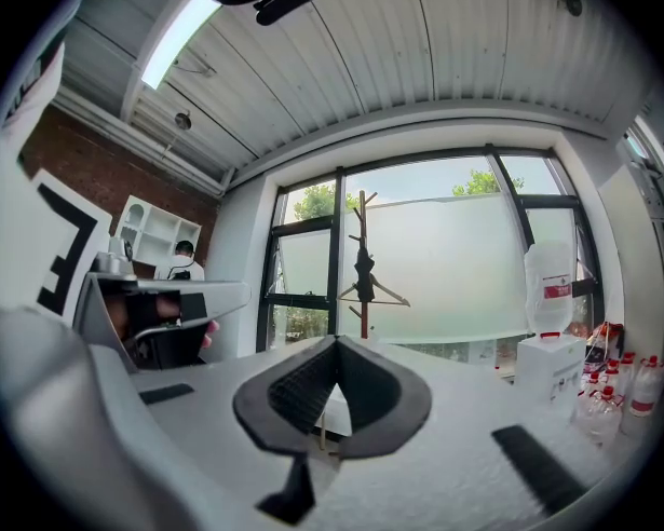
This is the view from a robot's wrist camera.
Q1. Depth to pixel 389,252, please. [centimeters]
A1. Around 135.0 centimeters

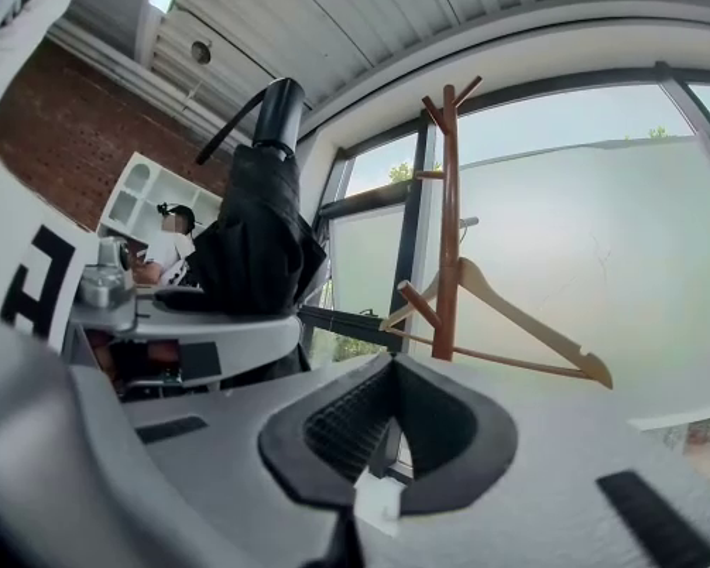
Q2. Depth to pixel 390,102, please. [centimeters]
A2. Around 115.6 centimeters

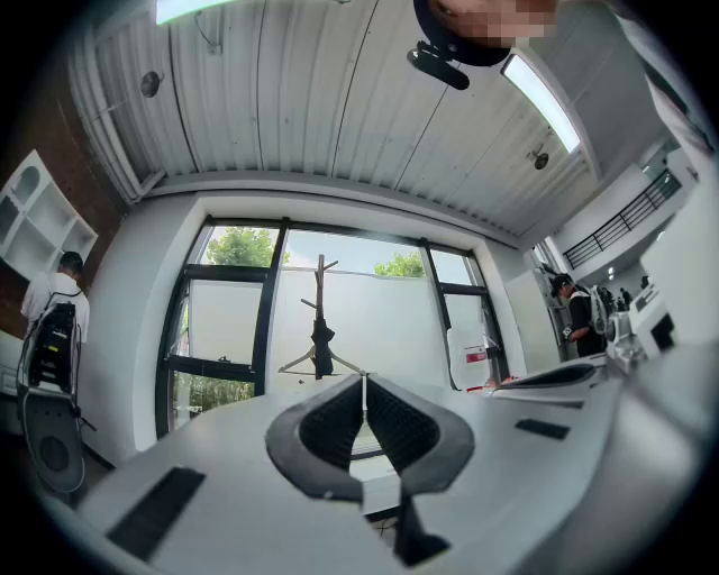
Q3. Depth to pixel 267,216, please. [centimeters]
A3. Around 156.3 centimeters

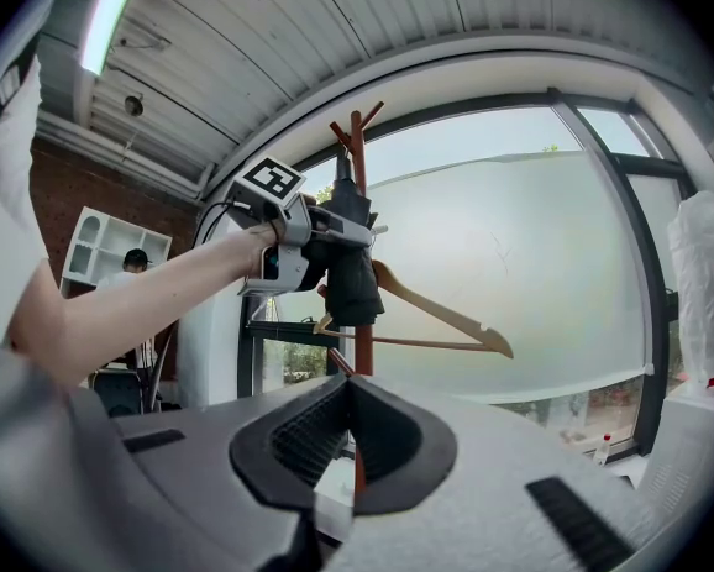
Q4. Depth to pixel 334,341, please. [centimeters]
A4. Around 93.3 centimeters

